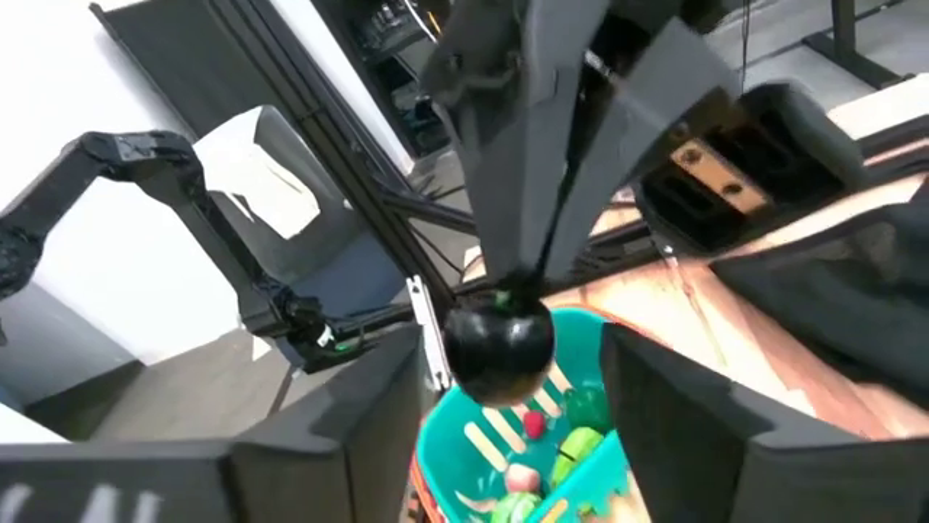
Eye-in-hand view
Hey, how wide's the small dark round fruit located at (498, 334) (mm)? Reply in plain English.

About 23 mm across.

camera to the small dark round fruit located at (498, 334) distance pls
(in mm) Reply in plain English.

Around 99 mm.

